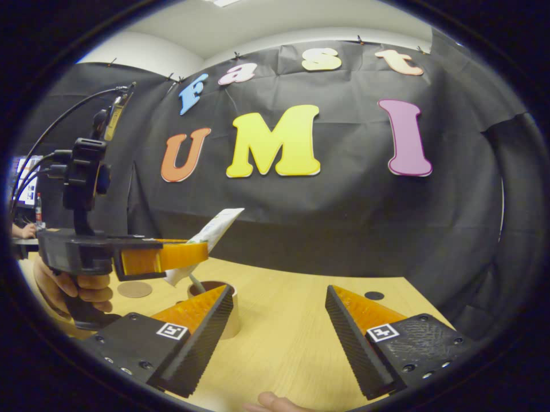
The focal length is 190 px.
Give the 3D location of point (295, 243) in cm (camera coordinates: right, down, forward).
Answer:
(6.7, 13.7, 57.7)

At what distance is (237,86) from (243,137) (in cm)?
37.3

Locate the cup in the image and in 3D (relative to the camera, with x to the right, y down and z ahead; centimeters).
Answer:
[233, 324], at (-7.0, 21.5, 23.2)

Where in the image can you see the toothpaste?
[209, 235]

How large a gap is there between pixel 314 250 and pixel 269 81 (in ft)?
2.697

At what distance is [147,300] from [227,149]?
0.641 metres

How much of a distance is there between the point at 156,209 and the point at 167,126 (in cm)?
56.1

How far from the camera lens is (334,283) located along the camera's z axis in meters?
0.463

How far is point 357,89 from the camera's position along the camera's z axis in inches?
19.83

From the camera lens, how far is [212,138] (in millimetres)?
720

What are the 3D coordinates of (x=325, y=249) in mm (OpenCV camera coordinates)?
(157, 156, 546)

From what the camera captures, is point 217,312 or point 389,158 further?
point 389,158

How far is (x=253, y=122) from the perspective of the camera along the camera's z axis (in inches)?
25.53

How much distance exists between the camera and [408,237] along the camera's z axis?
1.438ft

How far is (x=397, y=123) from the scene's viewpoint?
1.371 ft

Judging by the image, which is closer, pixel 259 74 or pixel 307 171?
pixel 307 171

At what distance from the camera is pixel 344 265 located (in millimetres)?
528

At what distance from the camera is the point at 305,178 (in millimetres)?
561

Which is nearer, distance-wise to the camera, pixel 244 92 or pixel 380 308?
pixel 380 308

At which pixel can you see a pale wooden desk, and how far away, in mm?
(290, 337), 230 mm

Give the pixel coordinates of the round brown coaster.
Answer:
(134,289)

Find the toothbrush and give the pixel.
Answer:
(196,283)
